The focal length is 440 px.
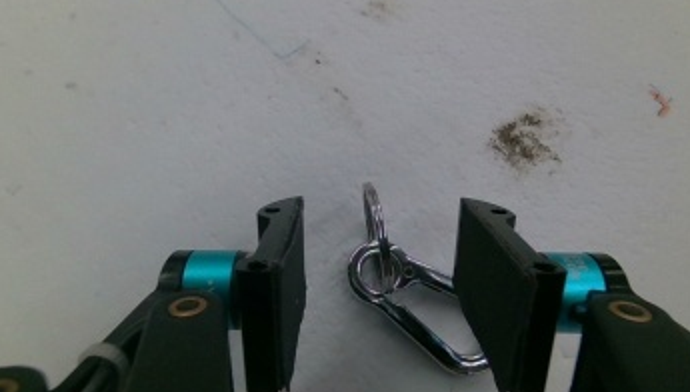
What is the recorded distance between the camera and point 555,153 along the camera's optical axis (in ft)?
0.485

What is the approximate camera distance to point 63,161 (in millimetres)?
139

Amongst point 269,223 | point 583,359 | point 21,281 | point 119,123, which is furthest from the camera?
point 119,123

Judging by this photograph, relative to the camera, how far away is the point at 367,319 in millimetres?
124

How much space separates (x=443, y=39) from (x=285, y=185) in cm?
8.2

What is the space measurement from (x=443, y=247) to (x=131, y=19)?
14.0 cm

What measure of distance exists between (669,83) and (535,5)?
0.057 metres

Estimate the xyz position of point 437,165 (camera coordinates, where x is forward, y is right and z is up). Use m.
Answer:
(0.144, 0.030, 0.010)

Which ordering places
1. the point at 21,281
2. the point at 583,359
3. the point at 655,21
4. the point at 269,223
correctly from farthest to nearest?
1. the point at 655,21
2. the point at 21,281
3. the point at 269,223
4. the point at 583,359

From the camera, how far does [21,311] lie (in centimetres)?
12.1

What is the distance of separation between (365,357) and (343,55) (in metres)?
0.104

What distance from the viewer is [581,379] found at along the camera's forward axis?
0.068m

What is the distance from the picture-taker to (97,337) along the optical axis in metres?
0.119

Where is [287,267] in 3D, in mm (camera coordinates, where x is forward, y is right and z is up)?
(78, -10, -13)

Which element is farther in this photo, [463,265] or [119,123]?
[119,123]

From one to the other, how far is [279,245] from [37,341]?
3.53 inches

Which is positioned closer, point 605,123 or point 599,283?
point 599,283

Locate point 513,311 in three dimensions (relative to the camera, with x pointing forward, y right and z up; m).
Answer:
(0.076, 0.029, -0.020)

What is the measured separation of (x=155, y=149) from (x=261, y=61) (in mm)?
49

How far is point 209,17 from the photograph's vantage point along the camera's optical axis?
0.164 m

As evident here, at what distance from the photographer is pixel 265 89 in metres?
0.153

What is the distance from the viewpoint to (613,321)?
64 mm

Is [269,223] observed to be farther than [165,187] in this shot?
No
